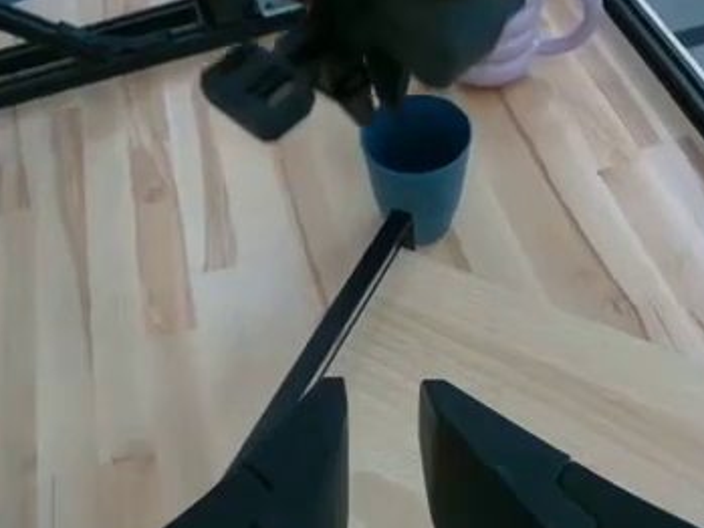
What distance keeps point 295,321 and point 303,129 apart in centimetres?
20.5

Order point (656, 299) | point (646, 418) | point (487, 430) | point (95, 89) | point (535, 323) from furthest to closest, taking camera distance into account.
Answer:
point (95, 89) > point (656, 299) > point (535, 323) > point (646, 418) > point (487, 430)

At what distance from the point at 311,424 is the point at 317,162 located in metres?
0.527

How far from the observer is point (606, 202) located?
54.2cm

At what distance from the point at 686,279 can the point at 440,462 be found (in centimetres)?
46.6

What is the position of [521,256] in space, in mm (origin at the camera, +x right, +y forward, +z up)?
(133, 521, 5)

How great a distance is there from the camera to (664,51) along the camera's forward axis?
24.28 inches

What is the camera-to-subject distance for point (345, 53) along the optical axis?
0.334 m

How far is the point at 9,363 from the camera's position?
0.514 m

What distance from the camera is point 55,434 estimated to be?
0.477m

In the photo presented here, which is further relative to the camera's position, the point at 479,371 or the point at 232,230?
the point at 232,230

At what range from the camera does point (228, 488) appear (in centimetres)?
6.7

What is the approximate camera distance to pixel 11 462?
0.468 m

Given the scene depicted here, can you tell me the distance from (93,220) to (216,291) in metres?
0.150

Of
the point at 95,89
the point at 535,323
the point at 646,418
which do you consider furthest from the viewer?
the point at 95,89

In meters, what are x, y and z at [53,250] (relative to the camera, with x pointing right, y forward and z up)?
(-0.264, 0.576, 0.011)

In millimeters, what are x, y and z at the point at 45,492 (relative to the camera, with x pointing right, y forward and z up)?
(-218, 452, -162)

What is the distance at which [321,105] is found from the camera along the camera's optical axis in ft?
2.104

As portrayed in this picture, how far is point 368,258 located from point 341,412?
0.745 ft

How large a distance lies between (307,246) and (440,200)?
12.3 cm

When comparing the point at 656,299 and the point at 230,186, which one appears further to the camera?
the point at 230,186

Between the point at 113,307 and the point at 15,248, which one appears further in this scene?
the point at 15,248

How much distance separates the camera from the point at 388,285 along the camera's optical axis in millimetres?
351
